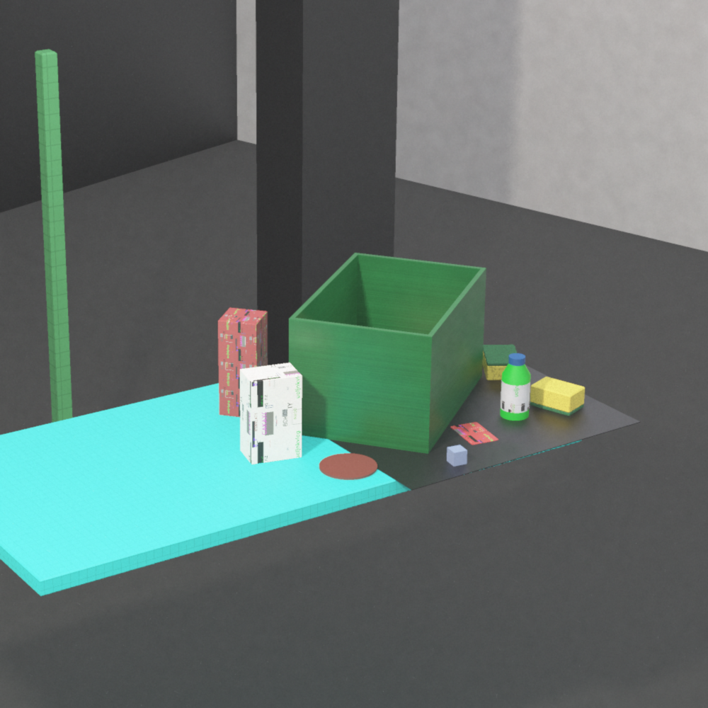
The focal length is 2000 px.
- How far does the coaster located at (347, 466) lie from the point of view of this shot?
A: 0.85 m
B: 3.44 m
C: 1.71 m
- B
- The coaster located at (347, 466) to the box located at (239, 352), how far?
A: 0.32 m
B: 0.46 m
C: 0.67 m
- A
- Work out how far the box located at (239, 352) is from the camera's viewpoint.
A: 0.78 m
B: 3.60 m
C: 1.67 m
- B
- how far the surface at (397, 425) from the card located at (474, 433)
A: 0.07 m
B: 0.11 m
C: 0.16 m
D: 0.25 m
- C
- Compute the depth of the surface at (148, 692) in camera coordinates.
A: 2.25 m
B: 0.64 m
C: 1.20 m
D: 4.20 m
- D
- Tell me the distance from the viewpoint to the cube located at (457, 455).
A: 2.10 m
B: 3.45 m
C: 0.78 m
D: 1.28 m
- B
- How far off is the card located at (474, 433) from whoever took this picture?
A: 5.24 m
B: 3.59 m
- B
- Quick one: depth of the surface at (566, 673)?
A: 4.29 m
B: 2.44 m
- A
